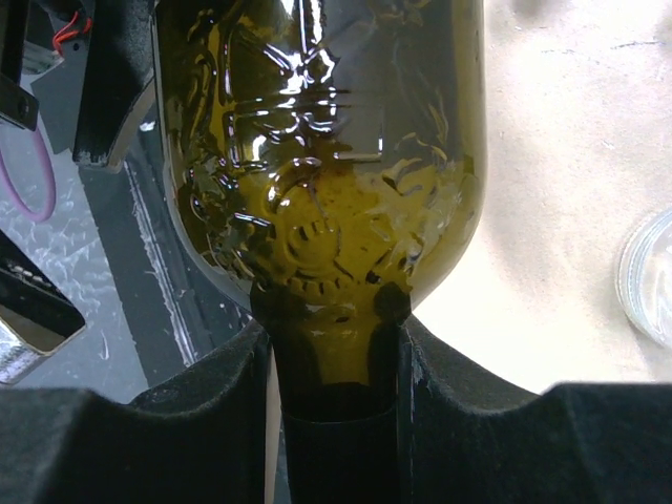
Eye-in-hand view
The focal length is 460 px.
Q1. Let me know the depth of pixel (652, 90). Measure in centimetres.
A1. Its depth is about 26.1cm.

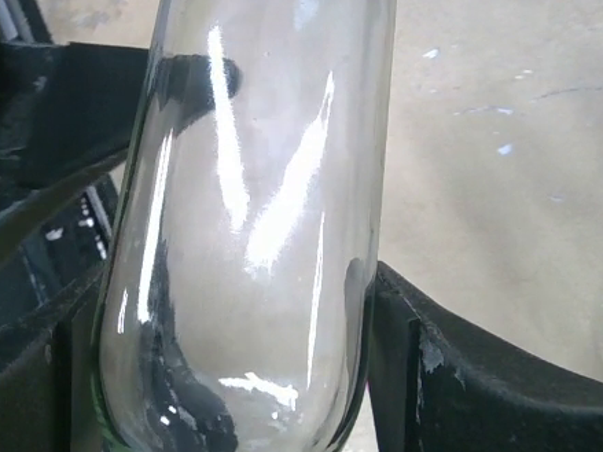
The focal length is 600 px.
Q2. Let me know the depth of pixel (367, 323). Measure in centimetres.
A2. Its depth is about 12.7cm.

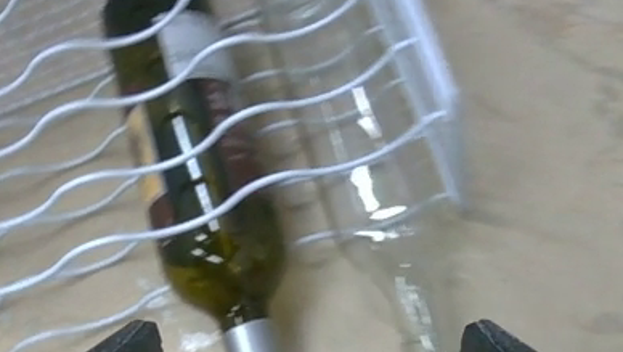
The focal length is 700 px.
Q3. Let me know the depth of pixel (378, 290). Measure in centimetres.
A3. Its depth is about 42.2cm.

